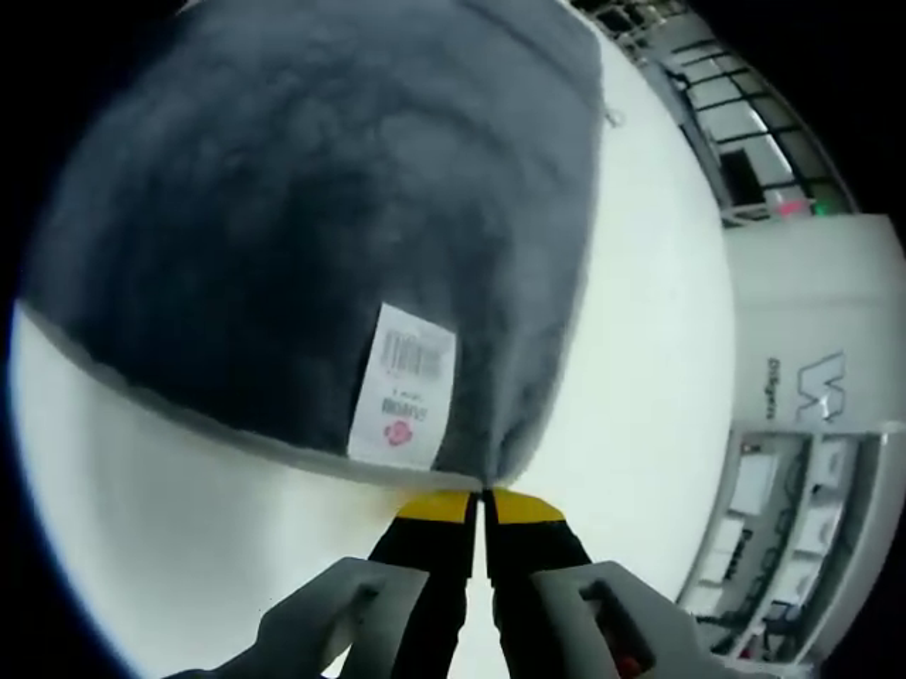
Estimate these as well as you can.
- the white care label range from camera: 10.2 cm.
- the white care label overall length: 5.4 cm.
